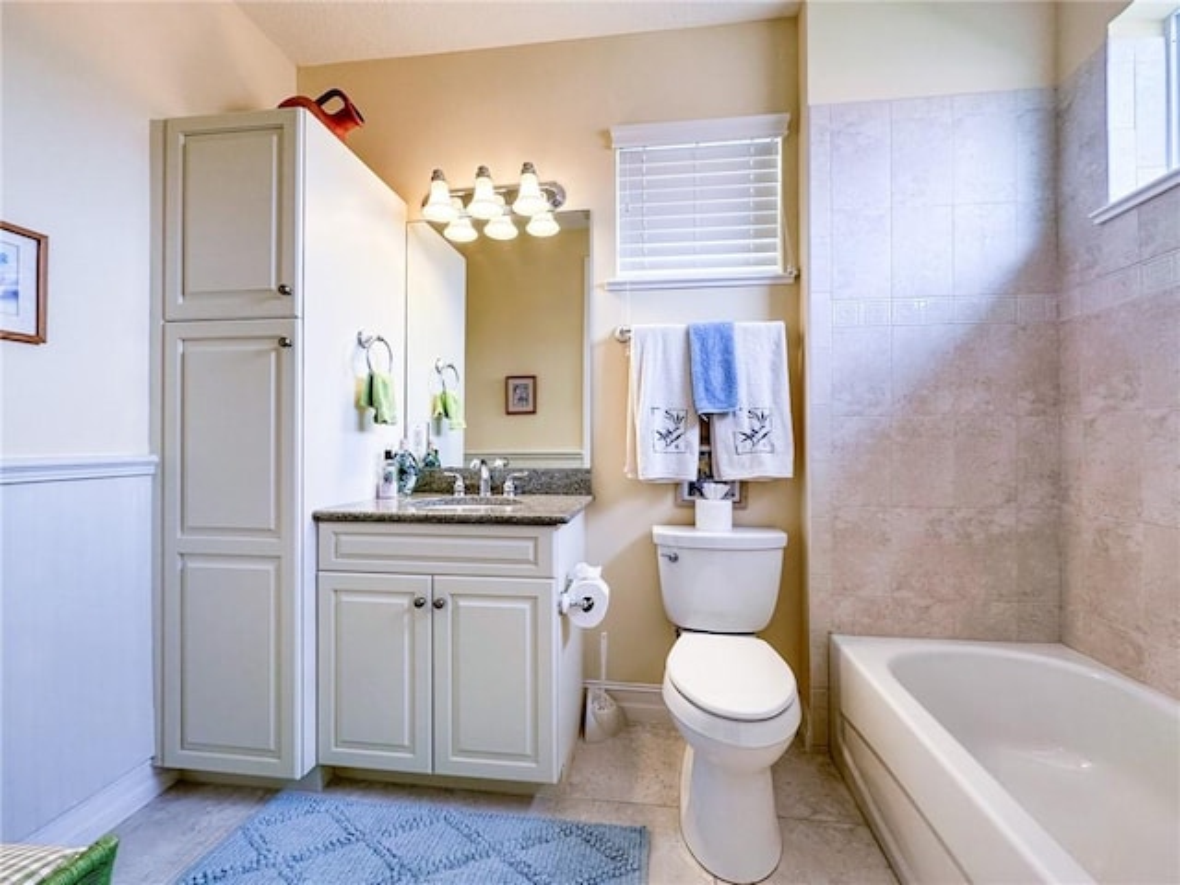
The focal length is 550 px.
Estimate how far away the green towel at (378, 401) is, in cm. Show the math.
Opposite edges: (376, 371), (376, 424)
Actual size ≈ 17.9 cm
Size in pixels = 424 - 371 = 53 px
Depth = focal length · actual size / size in pixels = 550 · 17.9 / 53 = 185.8 cm
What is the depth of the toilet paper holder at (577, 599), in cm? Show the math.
Opposite edges: (559, 599), (596, 599)
Actual size ≈ 11.0 cm
Size in pixels = 596 - 559 = 37 px
Depth = focal length · actual size / size in pixels = 550 · 11.0 / 37 = 163.5 cm
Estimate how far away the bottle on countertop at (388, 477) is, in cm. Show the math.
Opposite edges: (387, 449), (387, 499)
Actual size ≈ 18.4 cm
Size in pixels = 499 - 449 = 50 px
Depth = focal length · actual size / size in pixels = 550 · 18.4 / 50 = 202.4 cm
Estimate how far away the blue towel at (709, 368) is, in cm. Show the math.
Opposite edges: (710, 322), (716, 414)
Actual size ≈ 32.0 cm
Size in pixels = √((716 - 710)² + (414 - 322)²) = 92 px
Depth = focal length · actual size / size in pixels = 550 · 32.0 / 92 = 191.3 cm
